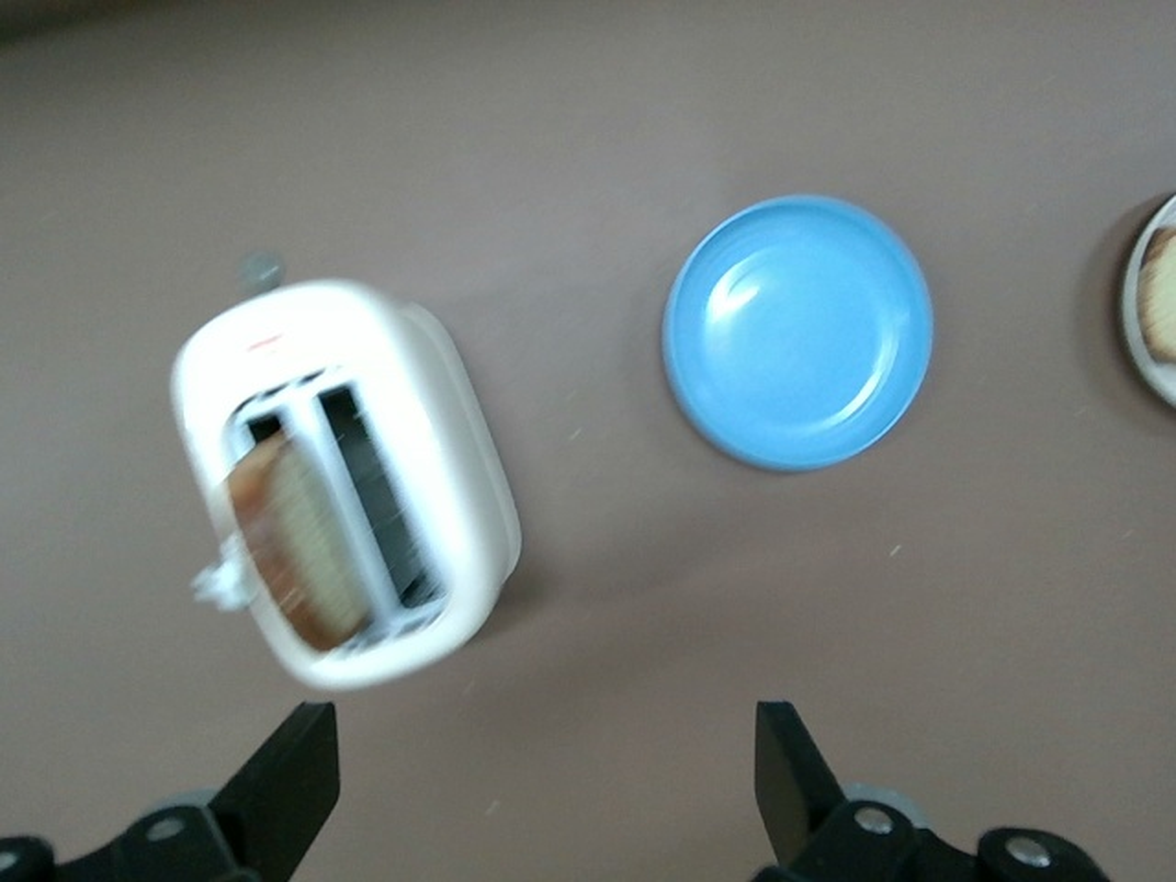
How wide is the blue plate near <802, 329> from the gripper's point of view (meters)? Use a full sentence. The blue plate near <802, 329> has a width of 0.202 meters.
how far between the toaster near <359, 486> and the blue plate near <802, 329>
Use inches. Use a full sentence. The segment joining the toaster near <359, 486> and the blue plate near <802, 329> has a length of 13.4 inches.
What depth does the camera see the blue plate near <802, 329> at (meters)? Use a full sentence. The distance from the camera to the blue plate near <802, 329> is 0.539 meters.
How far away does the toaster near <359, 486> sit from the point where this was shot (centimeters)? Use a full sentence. Along the camera's viewing axis, the toaster near <359, 486> is 39.5 centimeters out.
